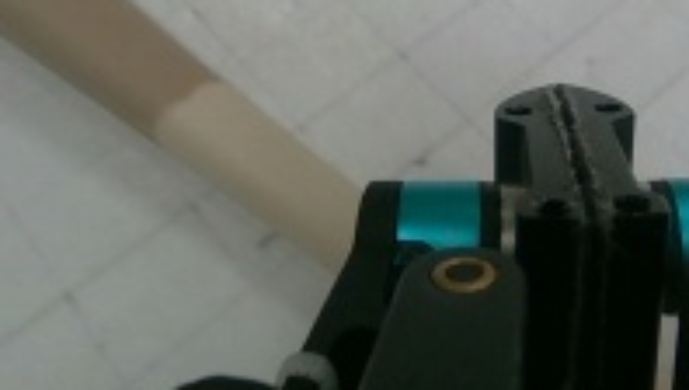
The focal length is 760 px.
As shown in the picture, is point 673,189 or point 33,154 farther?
point 33,154

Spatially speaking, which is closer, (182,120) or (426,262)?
(426,262)

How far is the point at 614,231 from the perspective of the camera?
6.9cm

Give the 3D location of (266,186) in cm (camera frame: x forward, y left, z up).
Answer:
(13.2, 1.2, 0.2)

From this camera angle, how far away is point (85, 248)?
0.454ft

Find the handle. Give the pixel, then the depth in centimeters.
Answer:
(40, 5), 14.9 centimeters

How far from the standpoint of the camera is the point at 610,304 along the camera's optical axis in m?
0.071

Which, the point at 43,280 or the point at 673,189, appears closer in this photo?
the point at 673,189

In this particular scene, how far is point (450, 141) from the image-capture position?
13.6 centimetres

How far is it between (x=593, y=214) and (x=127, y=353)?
0.085m

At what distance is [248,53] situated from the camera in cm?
15.1

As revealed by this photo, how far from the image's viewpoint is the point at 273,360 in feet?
0.410

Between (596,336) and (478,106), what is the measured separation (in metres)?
0.071

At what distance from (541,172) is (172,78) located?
0.281ft

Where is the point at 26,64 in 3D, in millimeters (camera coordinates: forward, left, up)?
(157, 60, 26)

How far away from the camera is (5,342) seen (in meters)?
0.134

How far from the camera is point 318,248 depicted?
0.414 ft

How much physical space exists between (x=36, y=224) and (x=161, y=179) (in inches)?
0.85
